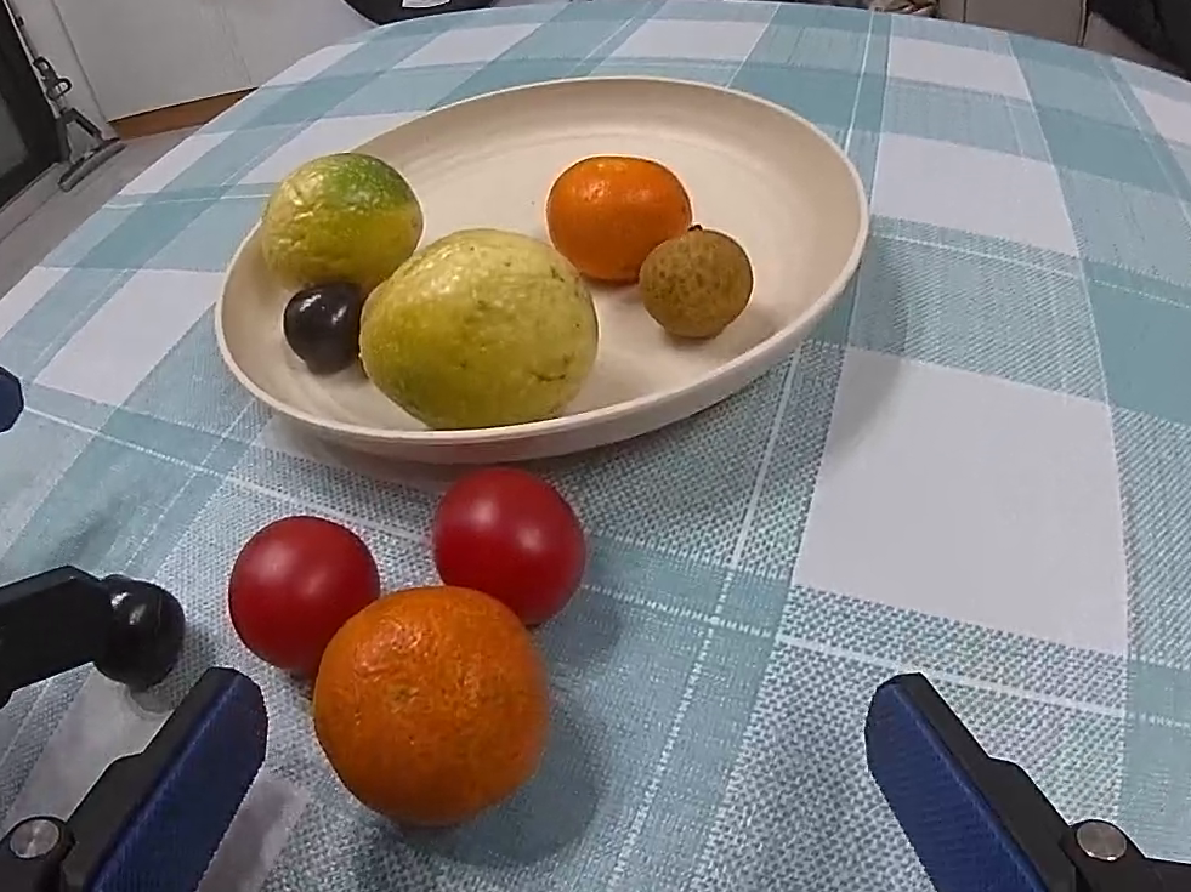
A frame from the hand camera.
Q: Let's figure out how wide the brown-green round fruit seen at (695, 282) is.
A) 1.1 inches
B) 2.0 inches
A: A)
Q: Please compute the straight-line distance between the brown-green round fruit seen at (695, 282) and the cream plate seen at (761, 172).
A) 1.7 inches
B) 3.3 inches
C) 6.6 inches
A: B)
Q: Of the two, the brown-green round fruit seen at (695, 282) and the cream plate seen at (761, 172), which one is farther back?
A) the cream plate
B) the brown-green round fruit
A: A)
